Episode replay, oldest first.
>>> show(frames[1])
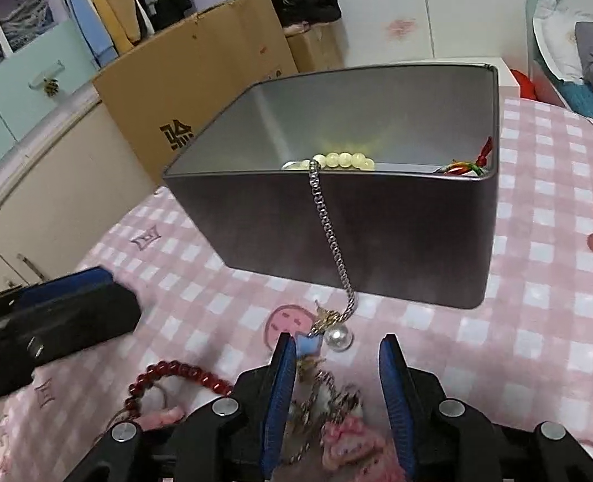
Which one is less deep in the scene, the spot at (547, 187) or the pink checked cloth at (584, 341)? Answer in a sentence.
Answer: Between the spot at (547, 187) and the pink checked cloth at (584, 341), the lens is nearest to the pink checked cloth at (584, 341).
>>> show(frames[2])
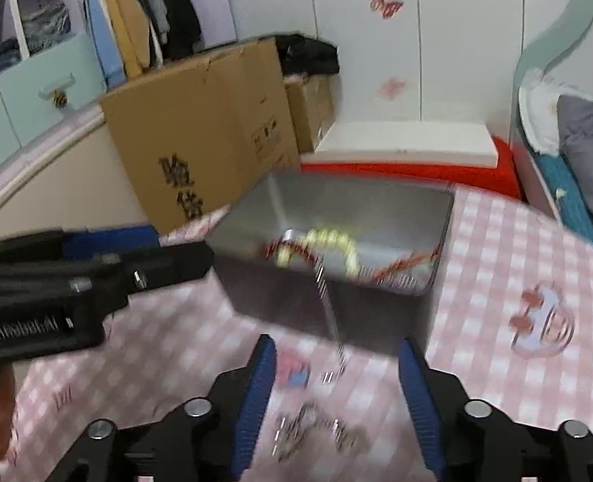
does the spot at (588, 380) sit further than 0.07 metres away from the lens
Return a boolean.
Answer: True
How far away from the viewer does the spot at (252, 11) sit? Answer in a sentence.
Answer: The spot at (252, 11) has a depth from the camera of 1.160 metres.
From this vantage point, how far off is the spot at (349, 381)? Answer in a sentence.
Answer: The picture puts the spot at (349, 381) at a depth of 0.187 metres.
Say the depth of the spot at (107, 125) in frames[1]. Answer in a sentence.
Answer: The camera's distance to the spot at (107, 125) in frames[1] comes out to 0.849 metres.
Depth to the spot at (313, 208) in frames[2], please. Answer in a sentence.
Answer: Seen from the camera, the spot at (313, 208) in frames[2] lies at a depth of 0.268 metres.
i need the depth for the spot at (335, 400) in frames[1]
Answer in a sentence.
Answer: The spot at (335, 400) in frames[1] appears at a camera distance of 0.118 metres.
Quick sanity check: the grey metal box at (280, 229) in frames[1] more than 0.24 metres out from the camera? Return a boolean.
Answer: False
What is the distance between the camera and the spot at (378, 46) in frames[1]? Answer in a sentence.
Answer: The z-distance from the camera to the spot at (378, 46) in frames[1] is 1.131 metres.
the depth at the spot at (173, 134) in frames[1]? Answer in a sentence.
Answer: The spot at (173, 134) in frames[1] appears at a camera distance of 0.828 metres.
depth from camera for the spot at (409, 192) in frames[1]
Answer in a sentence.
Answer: From where the picture was taken, the spot at (409, 192) in frames[1] is about 0.094 metres away.
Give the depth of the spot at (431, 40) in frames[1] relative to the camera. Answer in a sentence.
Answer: The spot at (431, 40) in frames[1] lies at roughly 1.040 metres from the camera.
